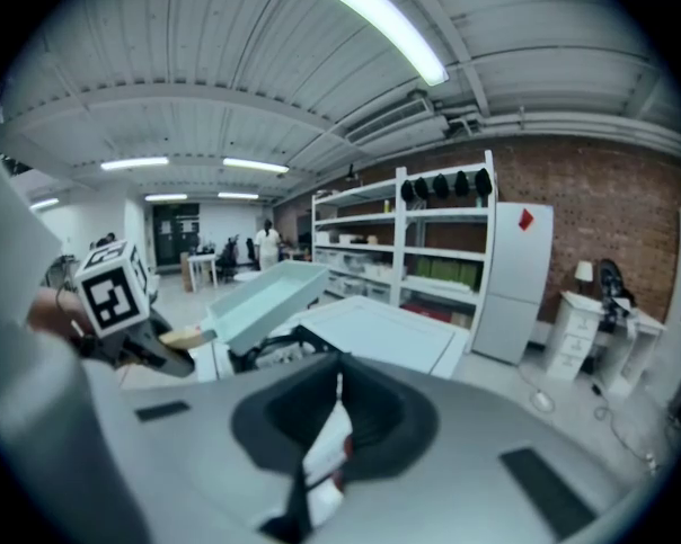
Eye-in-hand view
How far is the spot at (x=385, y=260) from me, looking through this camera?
278 cm

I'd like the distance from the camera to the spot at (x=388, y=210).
231 cm

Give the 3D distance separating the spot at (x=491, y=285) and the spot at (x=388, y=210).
161 cm

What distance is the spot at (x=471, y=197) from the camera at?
172 cm

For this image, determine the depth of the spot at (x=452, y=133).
163 cm

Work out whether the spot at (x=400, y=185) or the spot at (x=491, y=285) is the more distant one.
the spot at (x=400, y=185)

